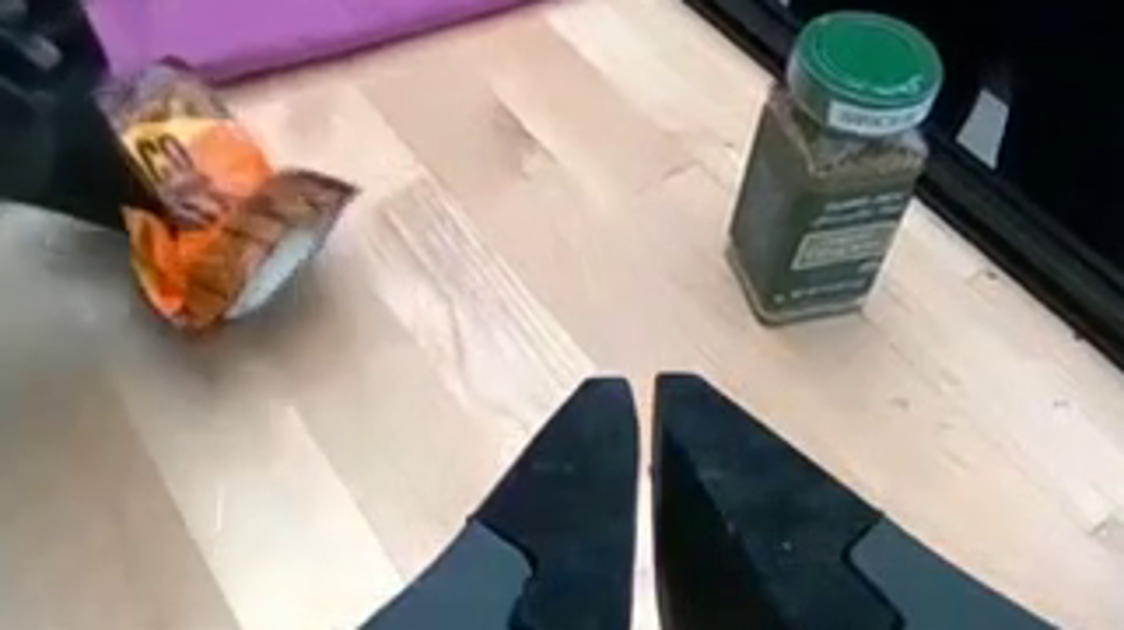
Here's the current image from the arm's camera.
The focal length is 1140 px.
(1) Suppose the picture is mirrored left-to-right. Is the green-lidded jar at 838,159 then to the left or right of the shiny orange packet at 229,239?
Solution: left
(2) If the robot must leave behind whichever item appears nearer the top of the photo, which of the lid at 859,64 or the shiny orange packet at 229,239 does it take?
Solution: the shiny orange packet
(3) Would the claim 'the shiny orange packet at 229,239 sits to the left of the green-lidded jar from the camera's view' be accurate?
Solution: yes
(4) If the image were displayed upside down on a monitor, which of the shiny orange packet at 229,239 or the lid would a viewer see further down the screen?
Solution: the lid
